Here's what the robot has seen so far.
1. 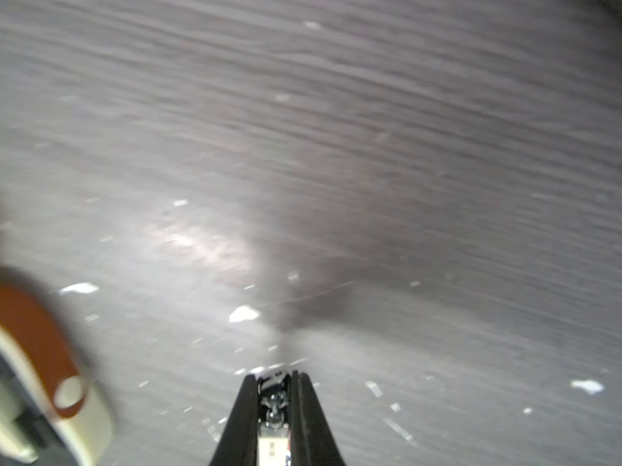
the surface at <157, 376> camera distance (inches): 5.1
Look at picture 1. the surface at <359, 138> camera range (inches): 3.5
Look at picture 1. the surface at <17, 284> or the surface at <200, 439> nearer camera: surface at <17, 284>
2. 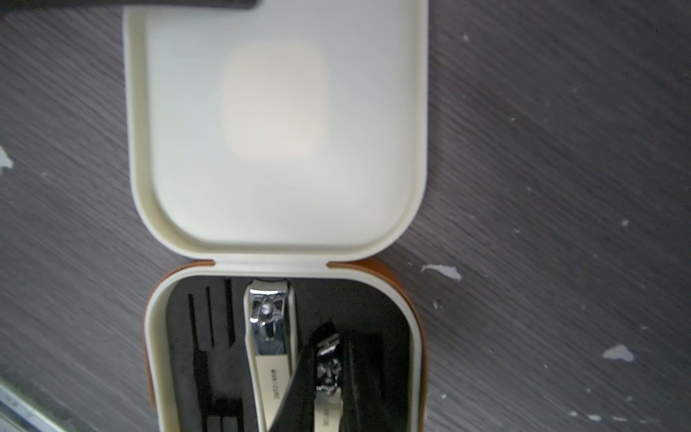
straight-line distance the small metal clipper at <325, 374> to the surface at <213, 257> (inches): 2.4
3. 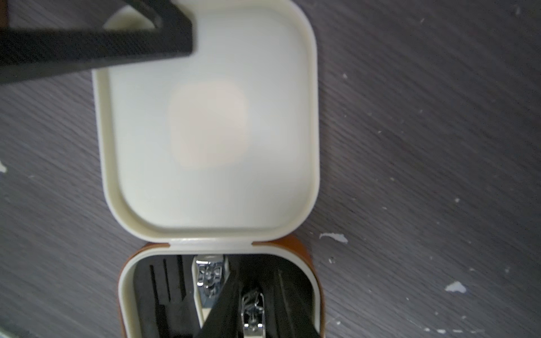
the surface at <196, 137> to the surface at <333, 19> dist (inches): 3.2
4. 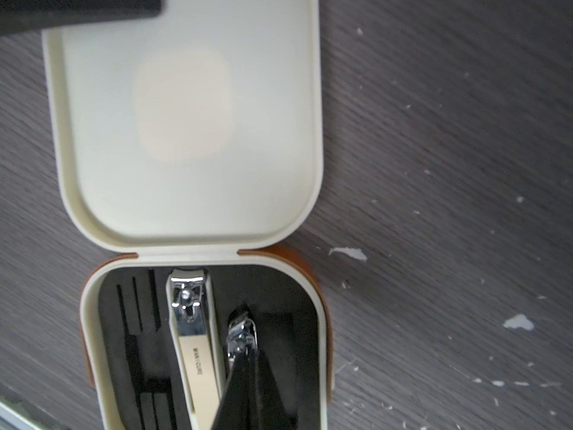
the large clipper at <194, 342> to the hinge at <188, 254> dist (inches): 1.4
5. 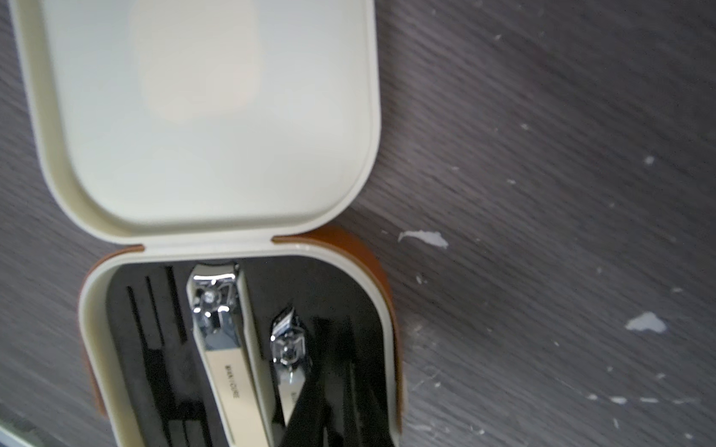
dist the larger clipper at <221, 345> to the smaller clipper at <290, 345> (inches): 0.9
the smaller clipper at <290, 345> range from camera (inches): 3.7
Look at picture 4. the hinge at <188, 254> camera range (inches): 3.9
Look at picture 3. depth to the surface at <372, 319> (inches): 4.5
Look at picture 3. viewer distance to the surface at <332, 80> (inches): 3.6
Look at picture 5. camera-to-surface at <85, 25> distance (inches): 3.3
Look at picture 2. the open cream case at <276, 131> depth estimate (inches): 3.6
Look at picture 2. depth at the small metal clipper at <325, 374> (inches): 3.0
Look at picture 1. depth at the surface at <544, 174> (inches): 3.6
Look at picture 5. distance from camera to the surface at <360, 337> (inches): 3.8
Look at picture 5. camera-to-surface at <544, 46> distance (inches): 3.1
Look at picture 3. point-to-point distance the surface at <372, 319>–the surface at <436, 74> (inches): 5.1
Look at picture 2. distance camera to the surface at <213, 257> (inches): 3.9
